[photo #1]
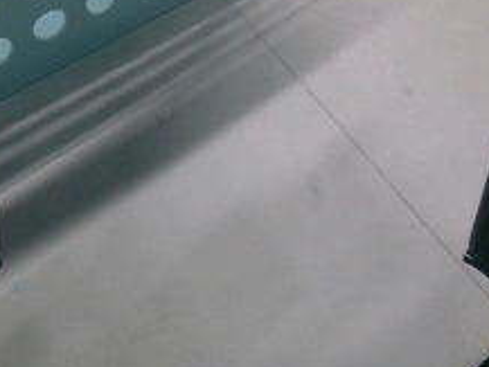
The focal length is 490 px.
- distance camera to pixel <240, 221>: 130 mm.
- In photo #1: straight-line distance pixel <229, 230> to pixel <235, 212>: 5 mm.
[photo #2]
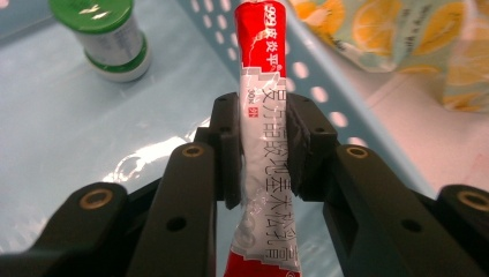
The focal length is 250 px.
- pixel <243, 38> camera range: 94 mm.
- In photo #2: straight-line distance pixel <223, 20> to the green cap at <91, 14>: 71 mm.
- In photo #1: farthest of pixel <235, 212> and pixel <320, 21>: Pixel <320, 21>.
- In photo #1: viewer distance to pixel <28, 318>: 113 mm.
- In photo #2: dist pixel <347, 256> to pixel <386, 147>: 59 mm.
